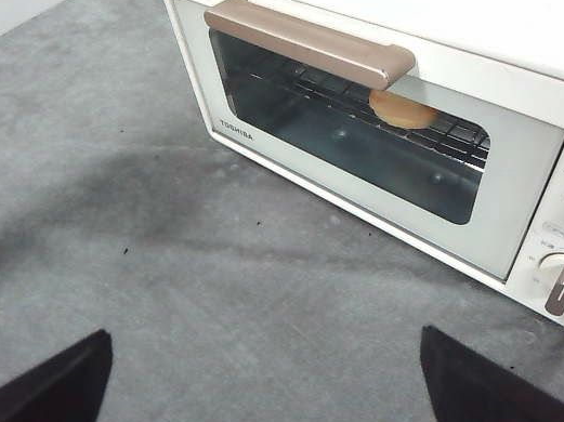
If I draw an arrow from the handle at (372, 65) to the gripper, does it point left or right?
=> Left.
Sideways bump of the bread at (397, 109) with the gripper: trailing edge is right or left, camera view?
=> Left.
